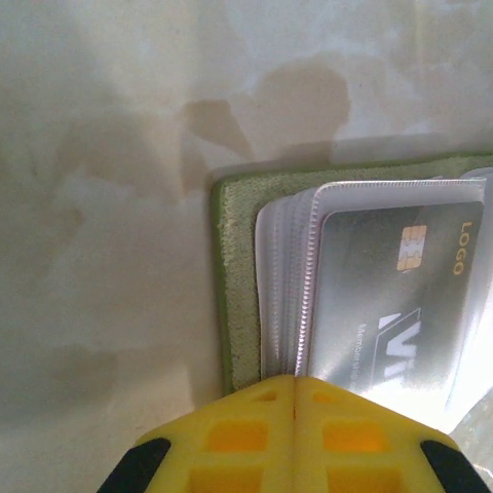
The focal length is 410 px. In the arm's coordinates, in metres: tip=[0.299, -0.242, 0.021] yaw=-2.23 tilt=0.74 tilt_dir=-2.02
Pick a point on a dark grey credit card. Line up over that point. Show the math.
Dark grey credit card: at (402, 298)
Where the gripper would land: (273, 381)
Offset right in the image: about 0.031 m
Offset up in the image: about 0.019 m
Image right, in the arm's axes = (cos(yaw), sin(yaw)) = (cos(-2.23), sin(-2.23)) = (-0.612, -0.790)
Image up, in the arm's axes = (-sin(yaw), cos(yaw)) = (0.790, -0.612)
Move = offset right * image right + offset up * image up = 0.031 * (-0.612, -0.790) + 0.019 * (0.790, -0.612) = (-0.004, -0.036) m
New position = tip + move = (0.299, -0.242) + (-0.004, -0.036) = (0.295, -0.278) m
Distance to move = sqrt((-0.004)^2 + (-0.036)^2) = 0.036 m
Already lined up (within 0.02 m)? 0.036 >= 0.02, so no
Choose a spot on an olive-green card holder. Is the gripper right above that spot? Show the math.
Olive-green card holder: at (238, 278)
Where the gripper would land: (273, 381)
Offset right in the image: about -0.010 m
Offset up in the image: about 0.031 m
Image right, in the arm's axes = (cos(yaw), sin(yaw)) = (cos(-2.23), sin(-2.23)) = (-0.612, -0.790)
Image up, in the arm's axes = (-sin(yaw), cos(yaw)) = (0.790, -0.612)
Move = offset right * image right + offset up * image up = -0.010 * (-0.612, -0.790) + 0.031 * (0.790, -0.612) = (0.031, -0.011) m
New position = tip + move = (0.299, -0.242) + (0.031, -0.011) = (0.330, -0.253) m
Distance to move = sqrt(0.031^2 + (-0.011)^2) = 0.033 m
Lined up (within 0.02 m)? 0.033 >= 0.02, so no
